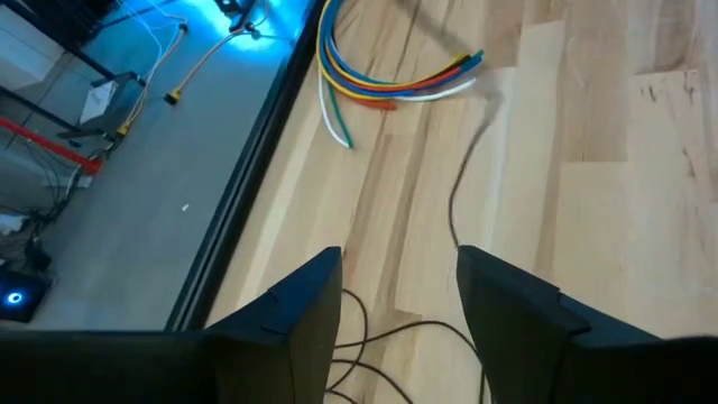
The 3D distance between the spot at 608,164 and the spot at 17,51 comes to 4.15 meters.
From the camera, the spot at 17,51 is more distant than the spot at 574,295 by 2.66 meters.
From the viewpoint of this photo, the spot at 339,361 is 0.29 meters away.
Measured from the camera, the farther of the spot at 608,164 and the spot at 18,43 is the spot at 18,43.
